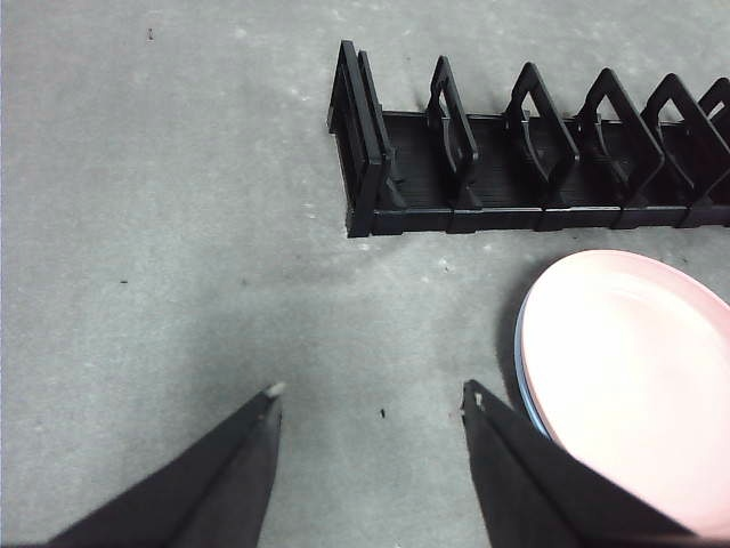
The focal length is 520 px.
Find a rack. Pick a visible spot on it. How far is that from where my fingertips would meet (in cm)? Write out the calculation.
Where the fingertips would meet: at (377, 398), depth ≈ 12.3 cm
Rack: at (441, 168), depth ≈ 42.4 cm
Ahead = object depth - fingertip depth = 42.4 - 12.3 = 30.1 cm
Right of the fingertips ≈ 5.5 cm
Down from the fingertips ≈ -11.7 cm
Distance = √(ahead² + right² + down²) = √(30.1² + 5.5² + (-11.7)²) = 32.8 cm
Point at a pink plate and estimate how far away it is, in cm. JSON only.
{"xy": [624, 347], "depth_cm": 37.2}
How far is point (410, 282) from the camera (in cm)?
37.0
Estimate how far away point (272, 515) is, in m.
0.274
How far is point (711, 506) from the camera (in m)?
0.313
